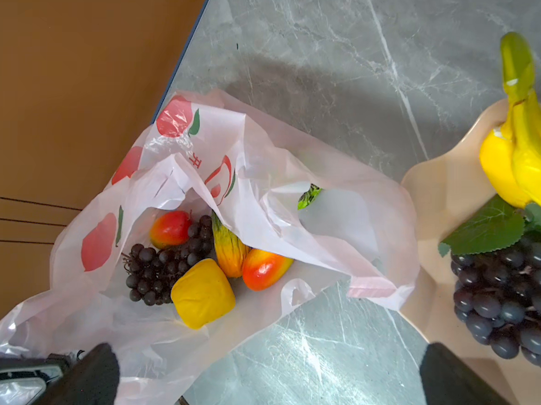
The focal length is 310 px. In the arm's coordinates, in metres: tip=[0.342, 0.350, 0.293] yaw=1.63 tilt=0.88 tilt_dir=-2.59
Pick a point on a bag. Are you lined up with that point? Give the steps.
Bag: at (261, 160)
Spot straight below the gripper: (406, 305)
Offset right in the image ≈ -0.081 m
Offset up in the image ≈ 0.114 m
Image right, in the arm's axes = (cos(yaw), sin(yaw)) = (cos(1.63), sin(1.63)) = (-0.059, 0.998)
Image up, in the arm's axes = (-sin(yaw), cos(yaw)) = (-0.998, -0.059)
Move = offset right × image right + offset up × image up = -0.081 × (-0.059, 0.998) + 0.114 × (-0.998, -0.059) = (-0.109, -0.088) m
Goal = tip + move = (0.342, 0.350) + (-0.109, -0.088) = (0.233, 0.262) m
Length of the move = √((-0.109)² + (-0.088)²) = 0.140 m
Lined up (within 0.02 m)? 0.140 ≥ 0.02, so no
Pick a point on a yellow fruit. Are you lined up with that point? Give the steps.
Yellow fruit: at (202, 293)
Spot straight below the gripper: (406, 305)
Offset right in the image ≈ -0.225 m
Offset up in the image ≈ 0.008 m
Image right, in the arm's axes = (cos(yaw), sin(yaw)) = (cos(1.63), sin(1.63)) = (-0.059, 0.998)
Image up, in the arm's axes = (-sin(yaw), cos(yaw)) = (-0.998, -0.059)
Move = offset right × image right + offset up × image up = -0.225 × (-0.059, 0.998) + 0.008 × (-0.998, -0.059) = (0.005, -0.225) m
Goal = tip + move = (0.342, 0.350) + (0.005, -0.225) = (0.347, 0.125) m
Length of the move = √(0.005² + (-0.225)²) = 0.225 m
Lined up (within 0.02 m)? 0.225 ≥ 0.02, so no
